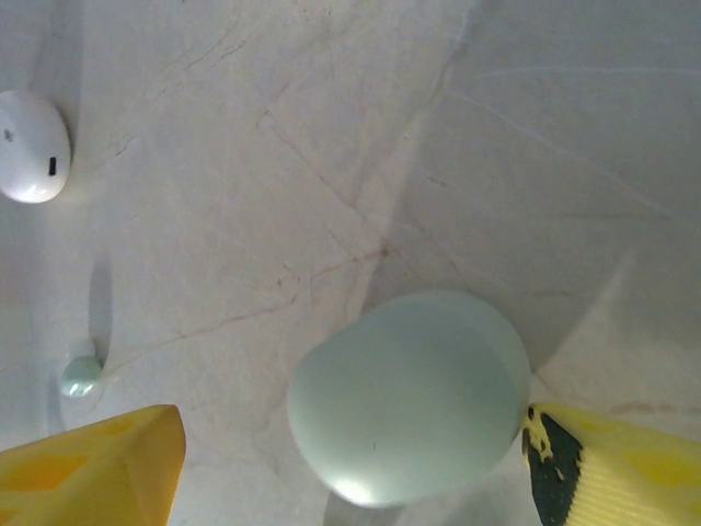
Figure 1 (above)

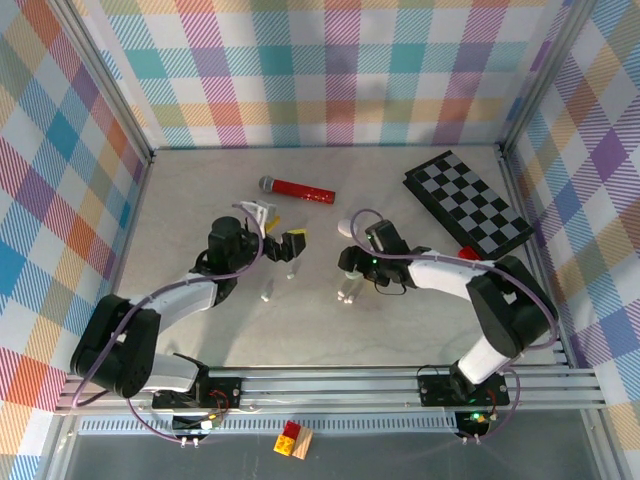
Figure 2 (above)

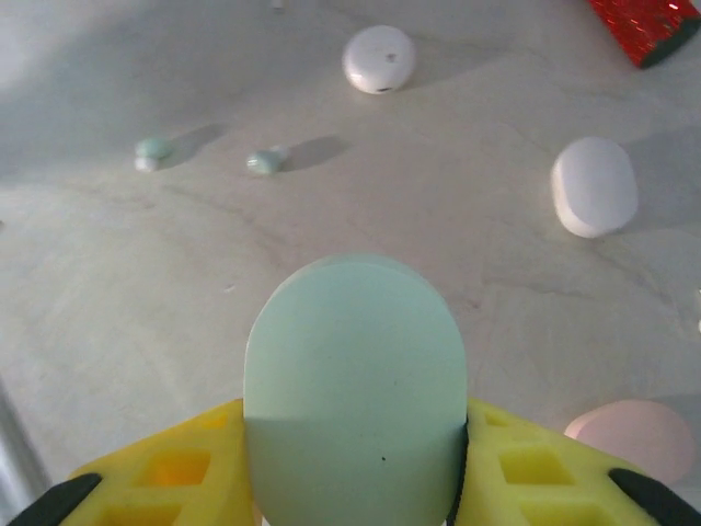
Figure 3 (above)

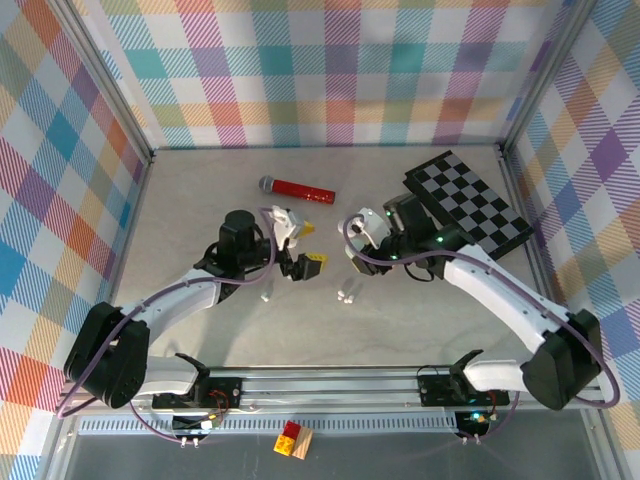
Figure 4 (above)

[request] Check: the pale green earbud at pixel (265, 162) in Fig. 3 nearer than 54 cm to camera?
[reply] yep
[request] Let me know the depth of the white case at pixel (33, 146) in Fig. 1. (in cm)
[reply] 18.1 cm
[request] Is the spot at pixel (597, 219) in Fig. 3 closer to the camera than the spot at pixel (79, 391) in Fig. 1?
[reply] nope
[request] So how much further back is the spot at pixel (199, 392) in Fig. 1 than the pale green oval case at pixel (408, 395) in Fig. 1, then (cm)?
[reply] 7.9 cm
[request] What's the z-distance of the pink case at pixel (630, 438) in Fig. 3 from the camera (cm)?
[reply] 22.2 cm
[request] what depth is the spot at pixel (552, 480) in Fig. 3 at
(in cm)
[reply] 6.2 cm
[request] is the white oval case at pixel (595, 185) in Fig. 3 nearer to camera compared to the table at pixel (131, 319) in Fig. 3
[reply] yep
